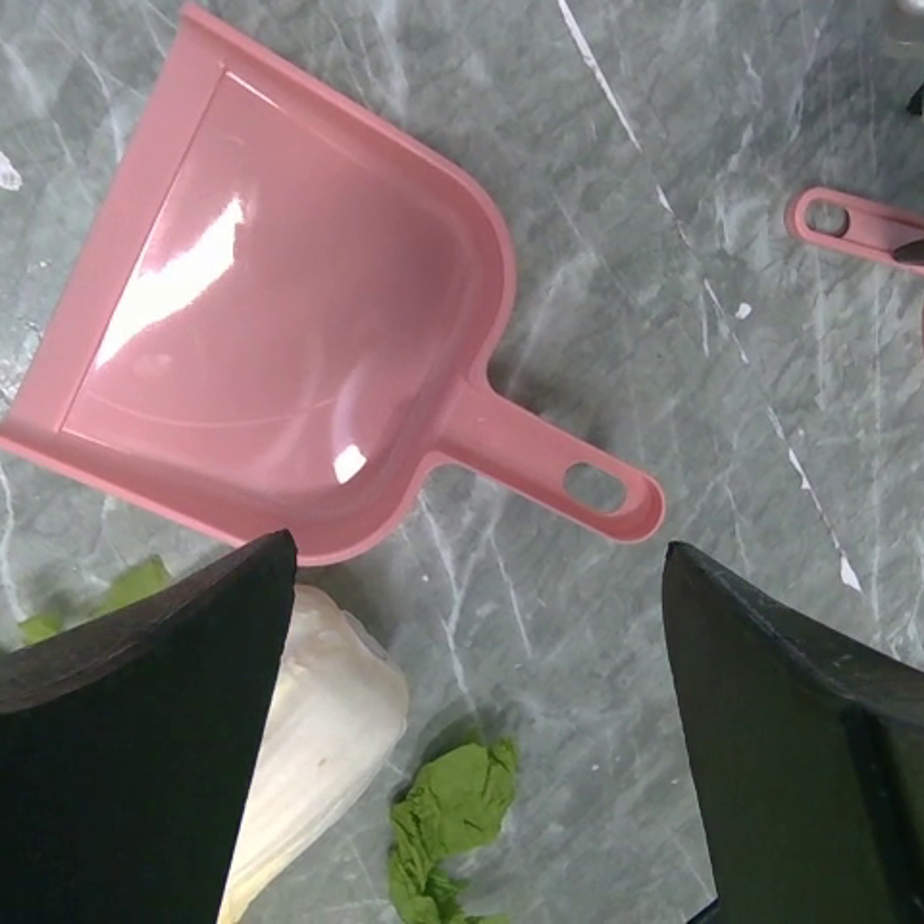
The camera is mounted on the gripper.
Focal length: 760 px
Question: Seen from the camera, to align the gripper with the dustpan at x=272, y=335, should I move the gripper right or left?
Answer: left

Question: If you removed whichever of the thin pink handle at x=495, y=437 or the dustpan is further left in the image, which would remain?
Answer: the thin pink handle

